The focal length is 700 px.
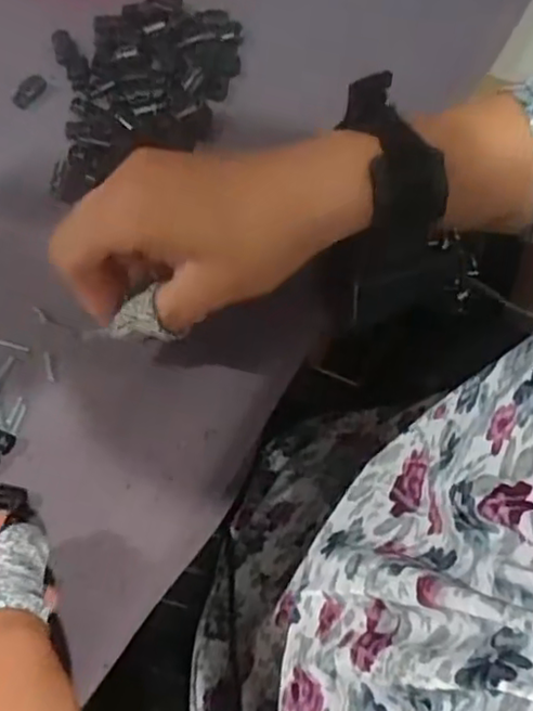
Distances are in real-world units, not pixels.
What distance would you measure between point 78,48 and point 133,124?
70 mm

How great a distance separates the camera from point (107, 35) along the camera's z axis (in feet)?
1.378

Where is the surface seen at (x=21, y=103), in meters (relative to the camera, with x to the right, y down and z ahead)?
(-0.143, -0.148, 0.410)

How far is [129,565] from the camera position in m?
0.325

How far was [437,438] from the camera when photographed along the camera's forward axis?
0.991 ft

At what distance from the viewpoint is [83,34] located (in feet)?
1.389

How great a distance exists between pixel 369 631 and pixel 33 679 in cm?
11.8

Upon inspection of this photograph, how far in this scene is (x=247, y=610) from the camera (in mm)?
409

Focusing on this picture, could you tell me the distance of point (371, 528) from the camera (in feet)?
0.991

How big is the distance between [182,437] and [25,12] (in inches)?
11.17

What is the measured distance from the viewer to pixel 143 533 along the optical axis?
1.076 ft

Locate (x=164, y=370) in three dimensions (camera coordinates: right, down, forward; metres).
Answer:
(-0.051, 0.007, 0.353)

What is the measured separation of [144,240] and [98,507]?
0.129 meters

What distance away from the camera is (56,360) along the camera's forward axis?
0.356m

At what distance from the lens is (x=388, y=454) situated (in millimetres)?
320

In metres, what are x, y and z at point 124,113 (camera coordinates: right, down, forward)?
(-0.081, -0.138, 0.399)

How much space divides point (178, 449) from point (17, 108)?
22.7 centimetres
